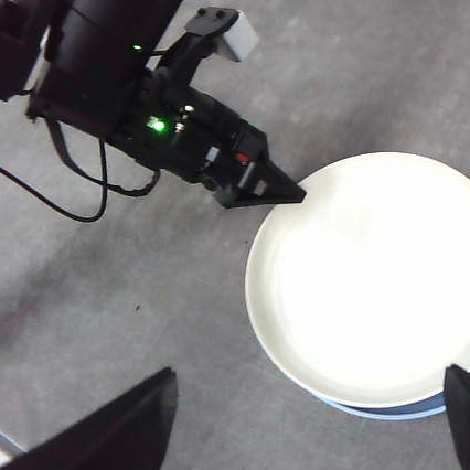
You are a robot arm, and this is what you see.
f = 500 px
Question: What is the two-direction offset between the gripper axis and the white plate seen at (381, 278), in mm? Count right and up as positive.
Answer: 58, -86

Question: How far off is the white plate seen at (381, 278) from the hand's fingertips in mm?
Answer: 289

